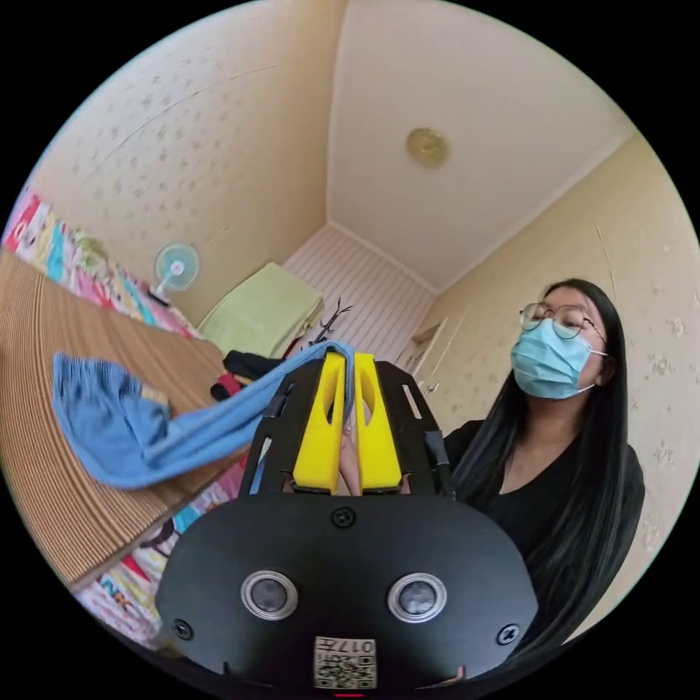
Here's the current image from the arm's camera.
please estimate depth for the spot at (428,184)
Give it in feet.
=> The spot at (428,184) is at a depth of 5.4 feet.
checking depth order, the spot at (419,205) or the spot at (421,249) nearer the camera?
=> Of the spot at (419,205) and the spot at (421,249), the lower depth value goes to the spot at (419,205).
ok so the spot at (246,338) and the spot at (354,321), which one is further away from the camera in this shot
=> Of the spot at (246,338) and the spot at (354,321), the one sitting further away is the spot at (354,321).
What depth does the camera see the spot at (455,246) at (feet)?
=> The distance between the lens and the spot at (455,246) is 7.1 feet.
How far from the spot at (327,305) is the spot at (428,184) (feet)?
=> The spot at (428,184) and the spot at (327,305) sit about 6.4 feet from each other.
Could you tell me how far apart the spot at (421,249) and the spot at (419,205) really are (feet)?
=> Straight-line distance, the spot at (421,249) to the spot at (419,205): 2.3 feet.
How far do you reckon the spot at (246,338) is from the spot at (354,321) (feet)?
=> The actual distance between the spot at (246,338) and the spot at (354,321) is close to 4.7 feet.
